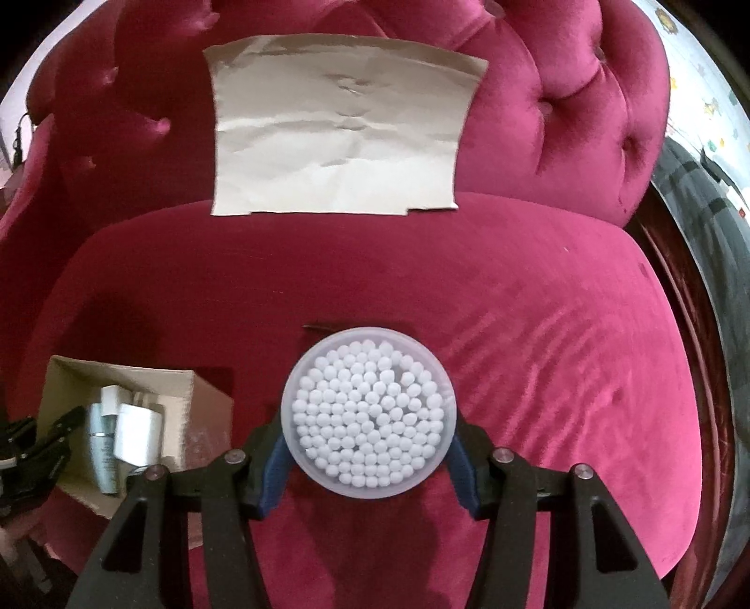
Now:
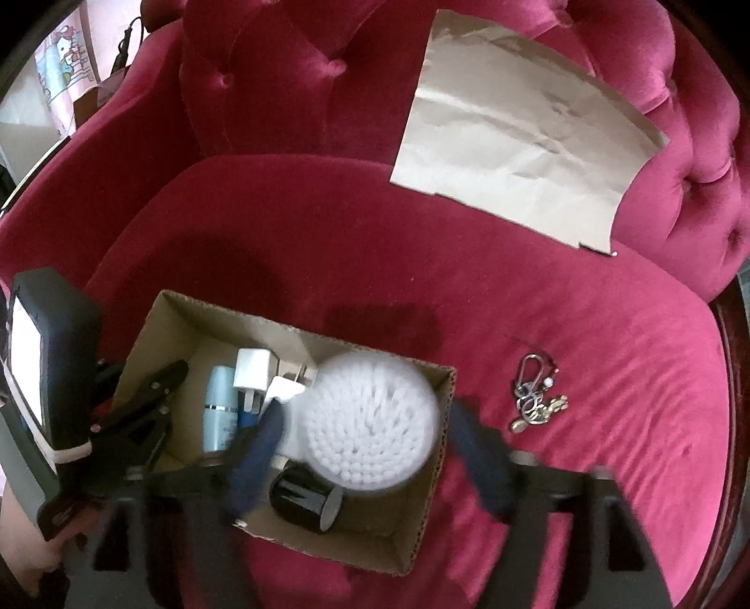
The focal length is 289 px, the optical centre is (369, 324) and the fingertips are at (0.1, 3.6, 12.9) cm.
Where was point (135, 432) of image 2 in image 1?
[41, 457]
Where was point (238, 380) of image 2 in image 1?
[103, 411]
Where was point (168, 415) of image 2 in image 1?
[64, 443]
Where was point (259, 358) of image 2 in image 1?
[111, 392]
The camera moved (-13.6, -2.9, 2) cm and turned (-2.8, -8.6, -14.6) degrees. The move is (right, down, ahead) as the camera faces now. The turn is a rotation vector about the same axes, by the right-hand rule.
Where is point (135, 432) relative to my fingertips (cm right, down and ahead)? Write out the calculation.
Match in image 1: (41, 457)
Lens distortion: large, but it has little effect on this depth
With the camera's turn undone = (41, 457) rotated by (2.8, 8.6, 14.6) degrees = (113, 355)
Disparity in y = 355 − 432 = -77 px
Pixels from centre = 355 − 324 = 31 px
Depth = (focal length × move down − pixels from centre × move ahead) ÷ disparity = (289 × (-2.9) − 31 × 2) ÷ (-77) = (-838.1 − 62) ÷ (-77) = -900.1 ÷ (-77) = 11.7 cm
Right of the camera ≈ -13.6 cm
Down from the camera ≈ 6.2 cm
From the fingertips = (right, down, depth) − fingertips = (-13.6, 6.2, 11.7) − (0.1, 3.6, 12.9) = (-13.7, 2.6, -1.2) cm
Between the fingers? no
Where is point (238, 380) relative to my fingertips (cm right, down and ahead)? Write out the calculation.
Match in image 1: (103, 411)
Lens distortion: too large to triangulate
Depth by eye ≈ 19.1 cm
Right of the camera ≈ -9.5 cm
Down from the camera ≈ 4.0 cm
From the fingertips = (right, down, depth) − fingertips = (-9.5, 4.0, 19.1) − (0.1, 3.6, 12.9) = (-9.6, 0.4, 6.2) cm
Between the fingers? no
